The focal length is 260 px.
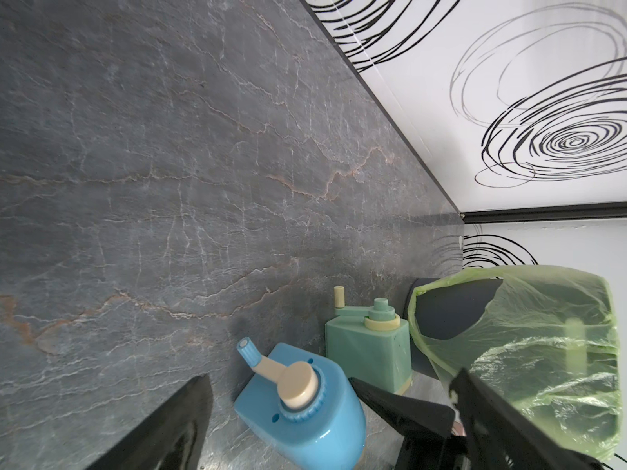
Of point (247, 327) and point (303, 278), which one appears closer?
point (247, 327)

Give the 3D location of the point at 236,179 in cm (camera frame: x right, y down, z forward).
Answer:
(-5.9, -4.0, 21.0)

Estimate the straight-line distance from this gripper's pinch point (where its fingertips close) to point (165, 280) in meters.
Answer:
0.128

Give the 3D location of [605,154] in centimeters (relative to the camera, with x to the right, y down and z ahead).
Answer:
(53.7, -13.9, 44.4)

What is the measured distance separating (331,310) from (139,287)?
0.613 ft

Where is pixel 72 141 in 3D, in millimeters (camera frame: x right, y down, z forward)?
(-121, -44, 143)

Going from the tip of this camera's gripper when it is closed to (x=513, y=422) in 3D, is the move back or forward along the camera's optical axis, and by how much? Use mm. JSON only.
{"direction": "back", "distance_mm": 31}

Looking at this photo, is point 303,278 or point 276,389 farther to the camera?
point 303,278

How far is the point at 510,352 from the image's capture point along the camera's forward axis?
0.280 metres

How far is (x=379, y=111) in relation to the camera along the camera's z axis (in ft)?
1.258

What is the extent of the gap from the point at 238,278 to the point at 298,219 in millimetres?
80

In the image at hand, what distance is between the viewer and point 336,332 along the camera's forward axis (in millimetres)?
266

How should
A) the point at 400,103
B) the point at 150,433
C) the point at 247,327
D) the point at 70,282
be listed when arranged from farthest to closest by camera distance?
the point at 400,103 → the point at 247,327 → the point at 70,282 → the point at 150,433

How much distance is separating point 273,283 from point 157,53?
171mm

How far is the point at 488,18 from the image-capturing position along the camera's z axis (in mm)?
282

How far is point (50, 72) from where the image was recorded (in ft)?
0.452

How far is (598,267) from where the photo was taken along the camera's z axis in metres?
0.592

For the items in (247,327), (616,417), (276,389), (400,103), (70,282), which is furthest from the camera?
(400,103)

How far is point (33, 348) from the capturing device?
131mm

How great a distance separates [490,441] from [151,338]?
176 millimetres

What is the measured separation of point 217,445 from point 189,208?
161mm

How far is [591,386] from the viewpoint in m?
0.249

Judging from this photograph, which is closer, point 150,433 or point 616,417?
point 150,433

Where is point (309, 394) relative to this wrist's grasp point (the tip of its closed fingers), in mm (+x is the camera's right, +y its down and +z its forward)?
(-9, 41, 68)

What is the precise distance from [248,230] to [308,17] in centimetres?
22.0

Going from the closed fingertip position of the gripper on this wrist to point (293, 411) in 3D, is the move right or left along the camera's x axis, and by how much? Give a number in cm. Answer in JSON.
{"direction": "left", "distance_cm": 1.9}

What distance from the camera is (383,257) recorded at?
0.387 metres
